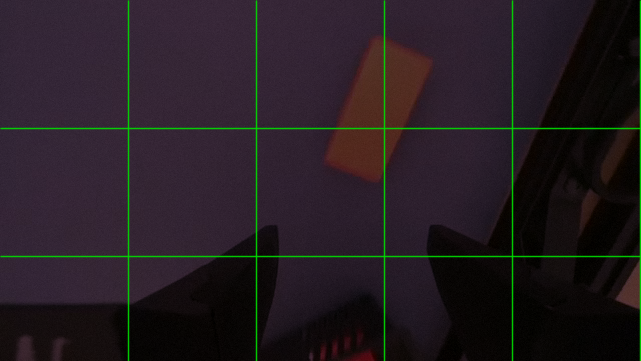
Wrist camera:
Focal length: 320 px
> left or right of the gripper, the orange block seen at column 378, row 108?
right
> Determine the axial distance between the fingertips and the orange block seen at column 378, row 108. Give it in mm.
59 mm
